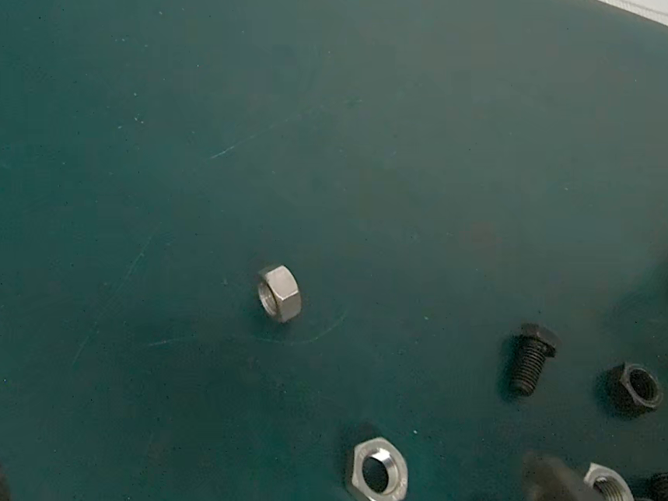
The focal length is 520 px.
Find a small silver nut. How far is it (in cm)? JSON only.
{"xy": [378, 450], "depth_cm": 22.5}
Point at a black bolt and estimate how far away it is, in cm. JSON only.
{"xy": [539, 340], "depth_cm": 26.2}
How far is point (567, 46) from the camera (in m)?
0.426
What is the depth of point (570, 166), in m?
0.352
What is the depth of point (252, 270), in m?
0.271
